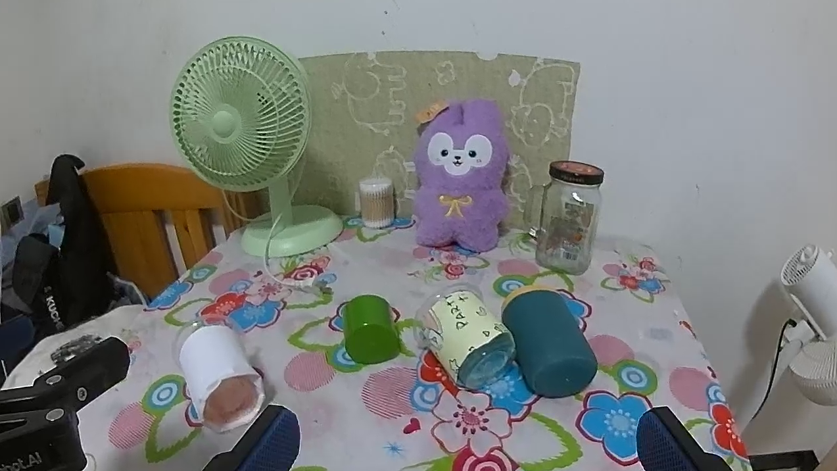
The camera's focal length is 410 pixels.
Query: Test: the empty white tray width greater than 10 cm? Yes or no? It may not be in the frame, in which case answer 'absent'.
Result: absent
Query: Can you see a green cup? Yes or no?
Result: Yes
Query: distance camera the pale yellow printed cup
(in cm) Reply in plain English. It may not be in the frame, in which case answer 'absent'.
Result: That's 32.3 cm.
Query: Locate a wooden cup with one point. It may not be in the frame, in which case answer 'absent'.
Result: absent
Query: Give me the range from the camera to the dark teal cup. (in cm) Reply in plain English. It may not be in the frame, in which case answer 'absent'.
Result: Roughly 33.1 cm.
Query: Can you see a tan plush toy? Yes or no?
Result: No
